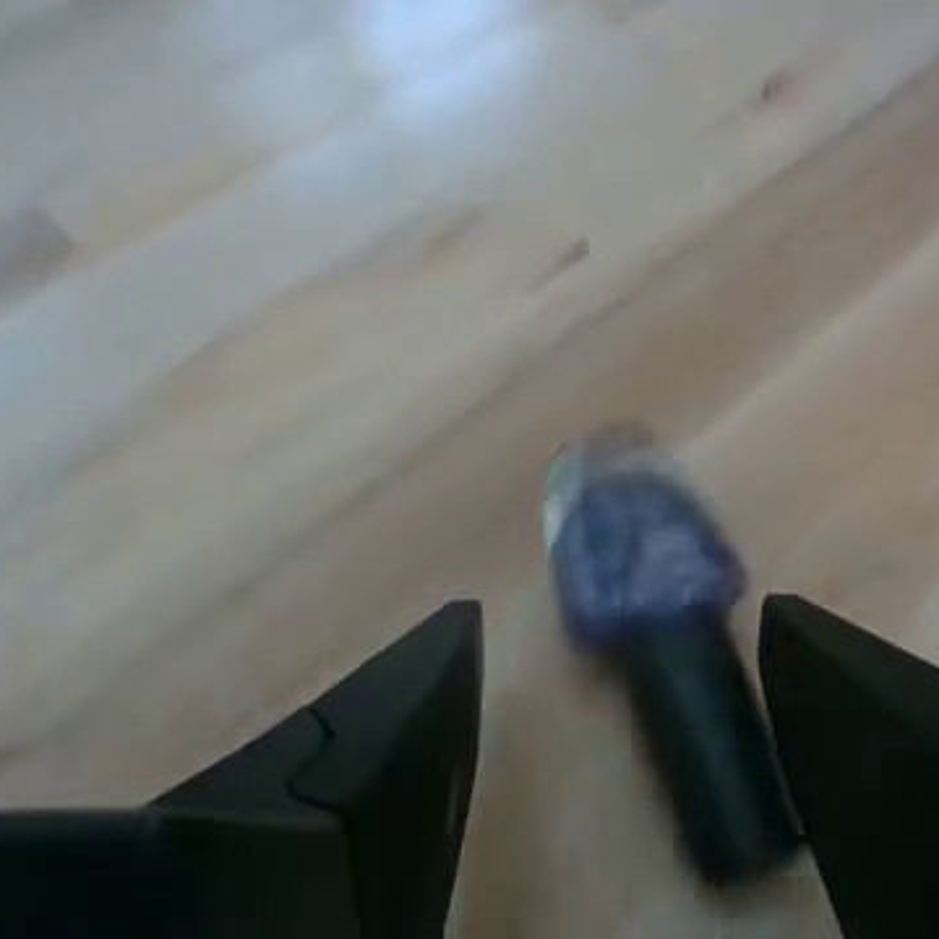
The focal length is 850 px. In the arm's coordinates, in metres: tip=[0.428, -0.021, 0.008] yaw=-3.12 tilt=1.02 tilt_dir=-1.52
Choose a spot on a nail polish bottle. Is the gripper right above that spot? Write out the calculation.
Nail polish bottle: pixel (658, 606)
Where the gripper would land: (630, 674)
Gap right in the picture ~ 0.004 m
Gap up in the picture ~ 0.010 m
Picture right, in the arm's axes = (cos(yaw), sin(yaw)) = (cos(-3.12), sin(-3.12)) = (-1.000, -0.022)
Picture up, in the arm's axes = (-sin(yaw), cos(yaw)) = (0.022, -1.000)
Move = gap right * picture right + gap up * picture up = 0.004 * (-1.000, -0.022) + 0.010 * (0.022, -1.000) = (-0.004, -0.010) m
Goal = tip + move = (0.428, -0.021) + (-0.004, -0.010) = (0.424, -0.031) m
Distance to move = sqrt((-0.004)**2 + (-0.010)**2) = 0.011 m
Lined up (within 0.02 m)? 0.011 < 0.02, so yes
